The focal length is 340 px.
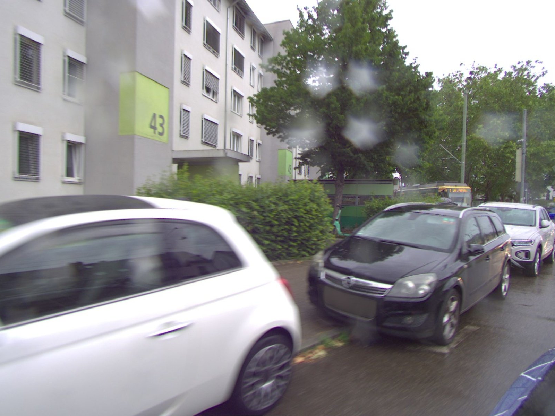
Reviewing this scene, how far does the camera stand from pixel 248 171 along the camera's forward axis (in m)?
25.6

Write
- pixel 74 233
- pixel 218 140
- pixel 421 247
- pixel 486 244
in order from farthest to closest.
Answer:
pixel 218 140, pixel 486 244, pixel 421 247, pixel 74 233

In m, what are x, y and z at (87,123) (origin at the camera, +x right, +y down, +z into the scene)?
(-6.62, -2.85, 11.57)

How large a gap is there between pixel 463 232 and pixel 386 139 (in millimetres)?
8870

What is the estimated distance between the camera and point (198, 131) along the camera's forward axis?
18813 mm

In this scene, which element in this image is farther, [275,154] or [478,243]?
[275,154]

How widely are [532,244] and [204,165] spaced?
10.9 meters

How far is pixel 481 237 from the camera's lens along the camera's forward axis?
5.11 metres

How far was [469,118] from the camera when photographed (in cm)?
3752

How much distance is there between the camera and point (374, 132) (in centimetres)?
1317

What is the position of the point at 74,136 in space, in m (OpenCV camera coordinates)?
(-6.78, -2.31, 11.10)

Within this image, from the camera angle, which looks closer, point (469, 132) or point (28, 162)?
point (28, 162)

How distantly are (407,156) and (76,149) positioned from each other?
15930 millimetres

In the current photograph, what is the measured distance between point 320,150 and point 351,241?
9.40 meters

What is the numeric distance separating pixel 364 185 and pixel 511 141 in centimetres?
2581

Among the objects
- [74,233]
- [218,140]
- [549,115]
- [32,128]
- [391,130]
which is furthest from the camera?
[549,115]

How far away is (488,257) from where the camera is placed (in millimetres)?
4893

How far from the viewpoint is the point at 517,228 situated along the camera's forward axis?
813 cm

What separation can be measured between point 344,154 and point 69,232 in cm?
1194

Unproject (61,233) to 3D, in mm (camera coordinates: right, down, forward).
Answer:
(-1038, 118, 1591)

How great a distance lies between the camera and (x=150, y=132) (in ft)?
38.2

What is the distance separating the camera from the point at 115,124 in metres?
11.2

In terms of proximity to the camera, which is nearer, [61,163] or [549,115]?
[61,163]
